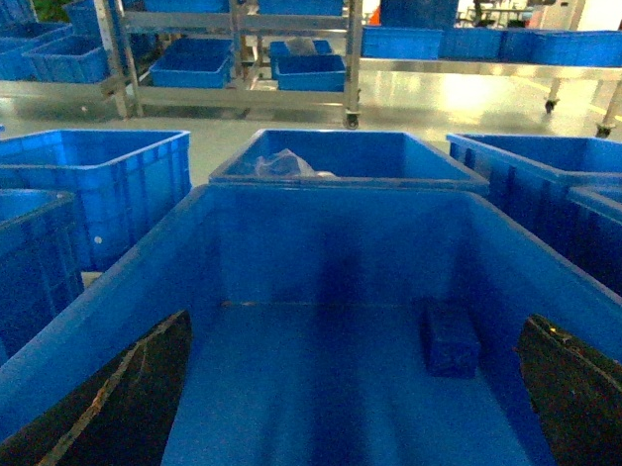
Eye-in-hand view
(1) distance the point at x=345, y=338 and the small dark-blue rectangular block at pixel x=450, y=341
Use cm.
Solution: 12.3 cm.
(2) From the camera, how far is the small dark-blue rectangular block at pixel x=450, y=341, in cm?
Solution: 37.9 cm.
(3) Tell me how far into the scene the point at x=292, y=416 sits, measured from the camera. Use cm.
Solution: 36.1 cm.
(4) From the camera, how far is the large open blue plastic bin at pixel x=331, y=243, in cm?
Solution: 48.9 cm.
(5) Which is farther away in this picture, the point at x=462, y=328 or the point at x=255, y=278?
Solution: The point at x=255, y=278.
(6) distance from the point at x=292, y=416 to the large open blue plastic bin at pixel x=331, y=243, in cm?
Solution: 20.5 cm.
